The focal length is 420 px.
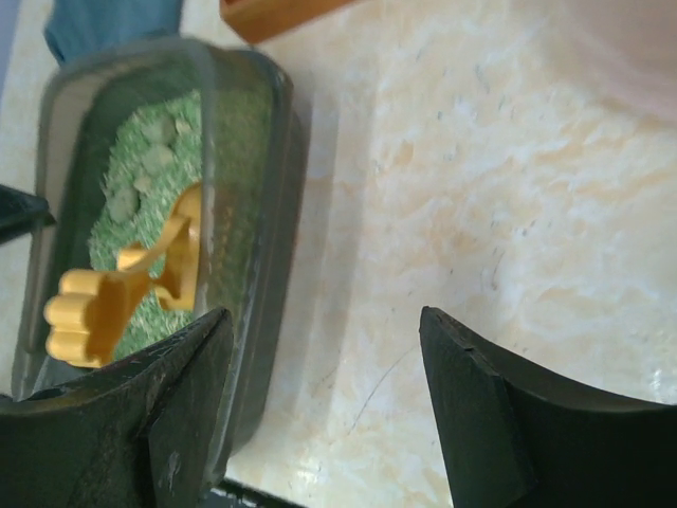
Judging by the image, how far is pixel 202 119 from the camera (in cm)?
25.8

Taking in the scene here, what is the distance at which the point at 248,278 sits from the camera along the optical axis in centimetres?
28.9

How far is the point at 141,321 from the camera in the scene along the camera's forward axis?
1.239 ft

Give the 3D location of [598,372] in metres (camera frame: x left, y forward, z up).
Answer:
(-0.154, 0.243, -0.068)

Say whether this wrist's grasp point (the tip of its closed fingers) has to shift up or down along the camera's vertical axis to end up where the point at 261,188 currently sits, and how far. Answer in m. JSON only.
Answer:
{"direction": "up", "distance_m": 0.069}

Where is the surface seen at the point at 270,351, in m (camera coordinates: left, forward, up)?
(0.055, 0.333, -0.076)

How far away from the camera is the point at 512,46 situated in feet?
0.968

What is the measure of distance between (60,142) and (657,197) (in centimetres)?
47.6

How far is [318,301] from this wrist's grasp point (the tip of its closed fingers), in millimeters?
188

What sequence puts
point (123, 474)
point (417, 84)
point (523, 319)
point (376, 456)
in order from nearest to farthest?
point (123, 474), point (523, 319), point (376, 456), point (417, 84)

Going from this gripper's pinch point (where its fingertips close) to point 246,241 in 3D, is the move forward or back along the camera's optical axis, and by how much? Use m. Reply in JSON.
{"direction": "forward", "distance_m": 0.139}

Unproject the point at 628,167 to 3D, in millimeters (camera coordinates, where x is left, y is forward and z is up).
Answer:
(-178, 252, 55)

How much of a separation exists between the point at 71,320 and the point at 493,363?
182 millimetres

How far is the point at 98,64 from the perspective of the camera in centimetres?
33.5

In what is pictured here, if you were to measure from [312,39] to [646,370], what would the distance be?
1.188ft

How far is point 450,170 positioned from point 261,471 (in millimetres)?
280

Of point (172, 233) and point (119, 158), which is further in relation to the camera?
point (119, 158)

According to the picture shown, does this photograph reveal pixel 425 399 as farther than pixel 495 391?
Yes

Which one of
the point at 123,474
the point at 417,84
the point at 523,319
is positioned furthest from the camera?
the point at 417,84

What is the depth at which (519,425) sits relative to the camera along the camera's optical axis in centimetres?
7.2

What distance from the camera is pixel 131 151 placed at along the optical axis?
417 millimetres

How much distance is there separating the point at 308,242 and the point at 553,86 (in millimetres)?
212

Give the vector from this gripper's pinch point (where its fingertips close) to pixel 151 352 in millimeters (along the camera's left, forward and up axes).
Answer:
(41, -51, -3)

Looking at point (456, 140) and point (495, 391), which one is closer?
point (495, 391)

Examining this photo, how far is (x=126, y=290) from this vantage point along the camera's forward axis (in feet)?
0.731

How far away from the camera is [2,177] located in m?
0.605

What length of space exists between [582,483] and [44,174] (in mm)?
458
